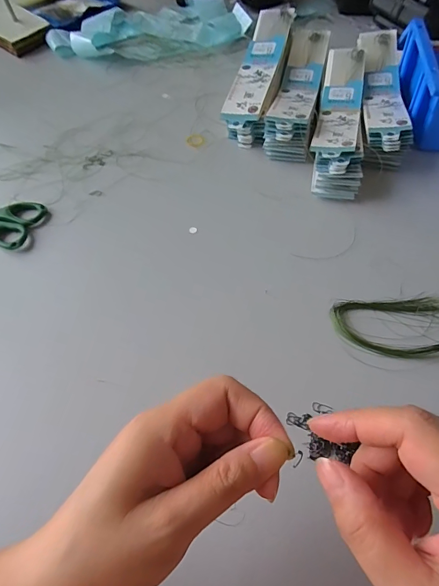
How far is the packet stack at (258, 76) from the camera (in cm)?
48.1
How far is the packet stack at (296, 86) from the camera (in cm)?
47.6
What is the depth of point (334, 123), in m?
0.435
